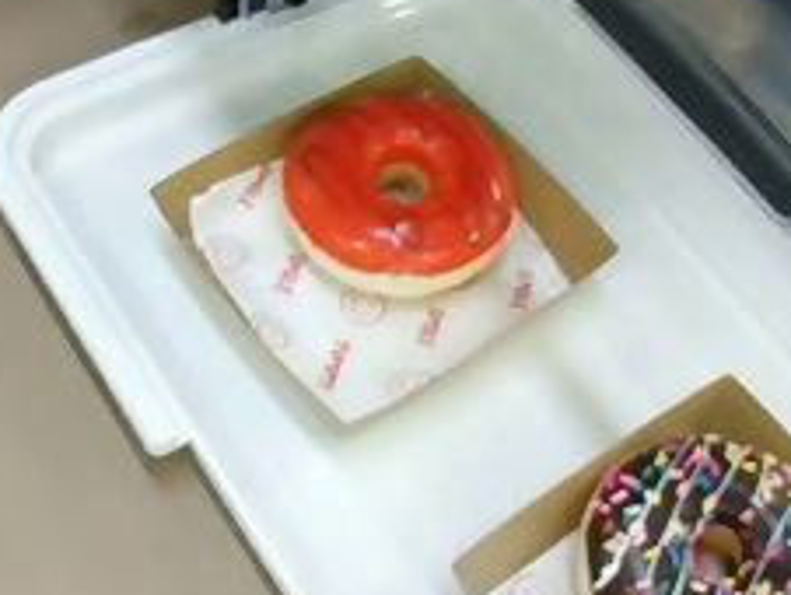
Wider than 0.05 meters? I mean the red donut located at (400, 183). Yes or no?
Yes.
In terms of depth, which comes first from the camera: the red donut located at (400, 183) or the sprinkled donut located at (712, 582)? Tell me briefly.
the sprinkled donut
